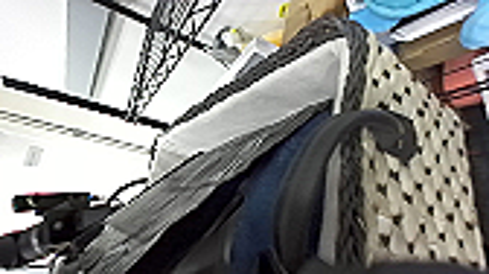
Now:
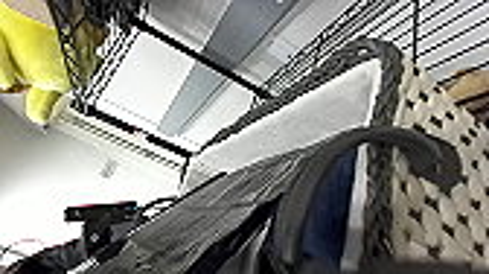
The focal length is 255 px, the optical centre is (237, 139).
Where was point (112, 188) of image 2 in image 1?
[41, 176]
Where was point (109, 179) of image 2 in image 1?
[36, 167]
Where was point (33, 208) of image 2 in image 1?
out of view
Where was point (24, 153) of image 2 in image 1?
out of view
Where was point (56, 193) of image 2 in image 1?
out of view
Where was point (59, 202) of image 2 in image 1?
out of view
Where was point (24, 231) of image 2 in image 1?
out of view
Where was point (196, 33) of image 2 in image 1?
out of view
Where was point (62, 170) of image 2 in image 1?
out of view
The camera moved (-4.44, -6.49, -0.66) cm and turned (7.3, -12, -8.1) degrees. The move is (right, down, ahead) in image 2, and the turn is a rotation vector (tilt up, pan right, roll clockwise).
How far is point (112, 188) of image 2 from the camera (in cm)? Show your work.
In image 1: (41, 176)
Lens distortion: small
Corrected for the turn = (41, 176) rotated by (-7.3, 12, 8.1) degrees = (107, 181)
Shift in y = 181 - 188 = -7 px, too small to triangulate
Estimated depth ≈ 274.1 cm
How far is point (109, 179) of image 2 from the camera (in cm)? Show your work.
In image 1: (36, 167)
Lens distortion: small
Corrected for the turn = (36, 167) rotated by (-7.3, 12, 8.1) degrees = (105, 173)
Shift in y = 173 - 179 = -6 px, too small to triangulate
Estimated depth ≈ 275.6 cm
